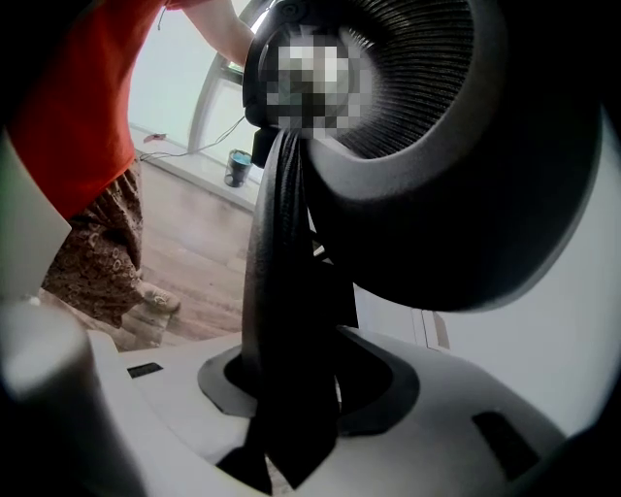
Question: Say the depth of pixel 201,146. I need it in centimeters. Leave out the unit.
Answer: 109.3

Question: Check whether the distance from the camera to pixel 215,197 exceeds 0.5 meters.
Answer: yes

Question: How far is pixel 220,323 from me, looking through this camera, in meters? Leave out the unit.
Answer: 0.745

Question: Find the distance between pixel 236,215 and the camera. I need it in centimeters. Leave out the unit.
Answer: 125.6

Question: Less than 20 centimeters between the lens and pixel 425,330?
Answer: no

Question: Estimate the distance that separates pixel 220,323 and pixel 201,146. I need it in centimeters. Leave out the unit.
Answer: 163.0

